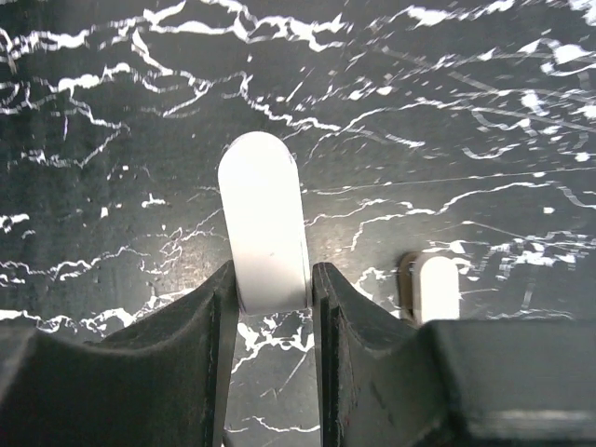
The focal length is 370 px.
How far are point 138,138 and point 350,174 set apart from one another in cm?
15.3

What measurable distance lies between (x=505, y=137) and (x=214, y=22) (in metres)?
0.230

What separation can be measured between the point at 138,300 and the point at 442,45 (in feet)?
0.943

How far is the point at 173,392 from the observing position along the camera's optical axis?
6.3 centimetres

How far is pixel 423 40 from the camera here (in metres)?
0.272

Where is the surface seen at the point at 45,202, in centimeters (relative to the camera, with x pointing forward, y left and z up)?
(25.3, 17.7, 1.7)

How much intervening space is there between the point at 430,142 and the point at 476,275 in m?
0.100

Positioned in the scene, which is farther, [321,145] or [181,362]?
[321,145]

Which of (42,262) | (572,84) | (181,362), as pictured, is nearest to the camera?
(181,362)

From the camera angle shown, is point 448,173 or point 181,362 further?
point 448,173

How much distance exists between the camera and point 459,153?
0.868 ft

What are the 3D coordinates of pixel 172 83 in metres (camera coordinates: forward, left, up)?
(0.264, 0.091, 0.104)

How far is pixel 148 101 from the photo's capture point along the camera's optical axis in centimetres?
26.2

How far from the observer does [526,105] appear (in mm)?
270

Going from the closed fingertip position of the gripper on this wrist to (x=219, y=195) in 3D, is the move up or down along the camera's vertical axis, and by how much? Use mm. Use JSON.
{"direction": "up", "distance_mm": 39}

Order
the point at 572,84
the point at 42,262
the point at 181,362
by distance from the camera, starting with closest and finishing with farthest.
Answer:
the point at 181,362
the point at 42,262
the point at 572,84

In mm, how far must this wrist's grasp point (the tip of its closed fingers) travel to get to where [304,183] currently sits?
120

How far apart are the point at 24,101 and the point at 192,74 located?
12.1 centimetres

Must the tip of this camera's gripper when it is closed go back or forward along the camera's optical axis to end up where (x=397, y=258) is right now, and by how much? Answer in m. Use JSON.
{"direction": "forward", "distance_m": 0.107}

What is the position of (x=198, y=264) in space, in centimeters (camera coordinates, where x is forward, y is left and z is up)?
(25.2, 6.9, -2.6)

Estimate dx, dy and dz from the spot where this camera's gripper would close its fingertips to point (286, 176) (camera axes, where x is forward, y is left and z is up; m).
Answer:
(-0.036, -0.004, 0.032)

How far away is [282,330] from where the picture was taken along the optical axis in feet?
0.818

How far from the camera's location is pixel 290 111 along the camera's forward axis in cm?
26.4

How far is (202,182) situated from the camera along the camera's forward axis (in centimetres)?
25.7

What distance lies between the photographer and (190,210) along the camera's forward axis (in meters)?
0.255

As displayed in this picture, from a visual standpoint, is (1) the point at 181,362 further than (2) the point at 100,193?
No

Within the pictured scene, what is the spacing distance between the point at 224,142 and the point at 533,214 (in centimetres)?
22.7
